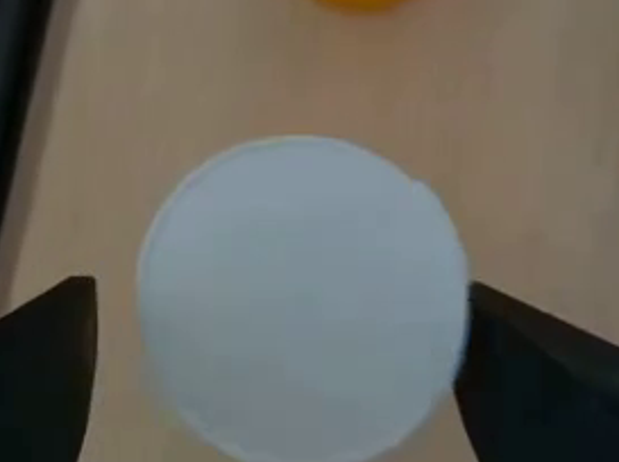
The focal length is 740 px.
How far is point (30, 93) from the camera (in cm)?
17.8
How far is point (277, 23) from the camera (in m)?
0.167
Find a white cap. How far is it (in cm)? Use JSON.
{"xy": [300, 263], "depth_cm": 9.2}
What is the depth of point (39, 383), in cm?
7.8
